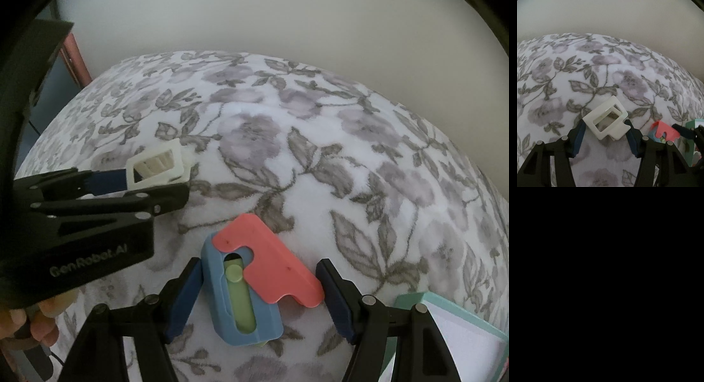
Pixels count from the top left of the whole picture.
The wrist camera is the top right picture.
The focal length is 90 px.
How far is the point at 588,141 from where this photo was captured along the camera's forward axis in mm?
110

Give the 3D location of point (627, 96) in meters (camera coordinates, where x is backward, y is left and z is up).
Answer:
(-0.157, -0.030, -0.005)

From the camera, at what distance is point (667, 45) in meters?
0.271

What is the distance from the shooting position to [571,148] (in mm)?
62

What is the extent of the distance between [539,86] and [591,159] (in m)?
0.162

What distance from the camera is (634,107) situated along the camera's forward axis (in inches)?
5.89

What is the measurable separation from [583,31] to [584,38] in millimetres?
74

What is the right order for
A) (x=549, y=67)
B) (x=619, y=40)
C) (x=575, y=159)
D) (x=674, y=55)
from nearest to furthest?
(x=575, y=159) < (x=549, y=67) < (x=619, y=40) < (x=674, y=55)

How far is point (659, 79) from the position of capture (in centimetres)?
20.0

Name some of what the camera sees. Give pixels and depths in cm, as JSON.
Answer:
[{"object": "floral blanket", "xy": [550, 80], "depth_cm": 14.5}]

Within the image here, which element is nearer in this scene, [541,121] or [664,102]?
[541,121]

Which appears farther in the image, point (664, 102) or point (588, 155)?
point (664, 102)

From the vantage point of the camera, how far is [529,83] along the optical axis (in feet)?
0.434

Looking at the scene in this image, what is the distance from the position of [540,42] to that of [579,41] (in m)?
0.175

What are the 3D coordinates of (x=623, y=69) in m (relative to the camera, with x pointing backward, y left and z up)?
(-0.189, -0.029, 0.054)

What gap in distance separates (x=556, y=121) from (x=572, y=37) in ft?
0.891

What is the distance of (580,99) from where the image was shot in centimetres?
13.9

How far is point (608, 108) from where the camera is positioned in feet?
0.355
